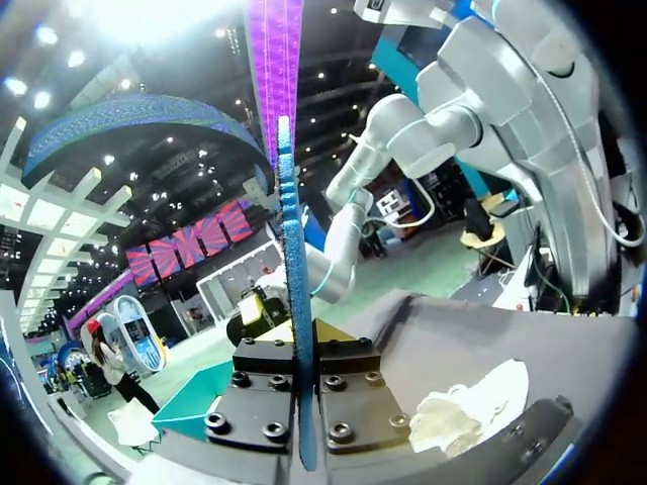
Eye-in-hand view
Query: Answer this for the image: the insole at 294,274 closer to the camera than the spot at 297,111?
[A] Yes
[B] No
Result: [A] Yes
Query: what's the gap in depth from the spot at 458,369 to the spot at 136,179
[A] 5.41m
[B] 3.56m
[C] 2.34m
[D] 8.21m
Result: [B] 3.56m
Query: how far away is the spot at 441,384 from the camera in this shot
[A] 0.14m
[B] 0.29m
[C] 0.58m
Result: [B] 0.29m
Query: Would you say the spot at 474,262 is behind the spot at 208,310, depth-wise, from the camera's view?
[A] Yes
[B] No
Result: [B] No
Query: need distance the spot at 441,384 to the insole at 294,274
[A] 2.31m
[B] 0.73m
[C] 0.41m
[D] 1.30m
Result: [C] 0.41m
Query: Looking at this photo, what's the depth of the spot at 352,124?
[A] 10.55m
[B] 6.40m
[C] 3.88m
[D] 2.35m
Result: [B] 6.40m
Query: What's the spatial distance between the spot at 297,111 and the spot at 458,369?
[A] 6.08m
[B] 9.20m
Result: [A] 6.08m
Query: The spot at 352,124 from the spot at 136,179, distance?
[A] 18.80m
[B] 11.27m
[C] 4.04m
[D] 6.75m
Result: [D] 6.75m
